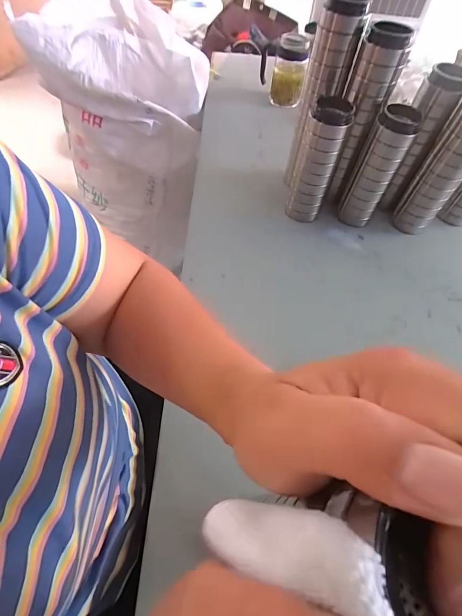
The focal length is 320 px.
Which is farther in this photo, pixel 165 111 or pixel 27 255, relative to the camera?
pixel 165 111

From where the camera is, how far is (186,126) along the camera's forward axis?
32.10 inches

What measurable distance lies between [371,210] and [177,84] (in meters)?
0.59

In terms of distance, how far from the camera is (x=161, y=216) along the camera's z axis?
950mm

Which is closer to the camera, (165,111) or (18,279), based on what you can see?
(18,279)

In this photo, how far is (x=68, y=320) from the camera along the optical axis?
0.25m

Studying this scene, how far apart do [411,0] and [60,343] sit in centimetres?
214.7

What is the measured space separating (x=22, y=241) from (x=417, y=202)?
600mm

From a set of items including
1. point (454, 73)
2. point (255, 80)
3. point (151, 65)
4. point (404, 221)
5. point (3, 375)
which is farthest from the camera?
point (255, 80)

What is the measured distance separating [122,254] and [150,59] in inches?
28.77

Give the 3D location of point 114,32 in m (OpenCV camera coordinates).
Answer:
(-0.263, -0.625, 0.722)

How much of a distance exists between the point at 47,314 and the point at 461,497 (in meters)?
0.25

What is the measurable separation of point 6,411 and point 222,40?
1318 millimetres

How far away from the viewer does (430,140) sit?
0.52 meters

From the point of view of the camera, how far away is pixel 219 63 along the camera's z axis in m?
1.04

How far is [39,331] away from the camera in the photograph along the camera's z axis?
22.5 centimetres

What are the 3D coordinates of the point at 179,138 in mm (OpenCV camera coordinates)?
(-133, -442, 830)

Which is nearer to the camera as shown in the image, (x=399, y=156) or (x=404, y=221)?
(x=399, y=156)

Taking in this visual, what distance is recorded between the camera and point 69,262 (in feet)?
0.76

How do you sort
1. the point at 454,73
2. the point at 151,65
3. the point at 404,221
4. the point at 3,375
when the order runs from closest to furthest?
the point at 3,375 → the point at 454,73 → the point at 404,221 → the point at 151,65

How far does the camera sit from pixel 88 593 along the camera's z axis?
0.30m

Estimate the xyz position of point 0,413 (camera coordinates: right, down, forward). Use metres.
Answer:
(-0.136, 0.062, 0.188)

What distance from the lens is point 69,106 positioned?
78.3cm
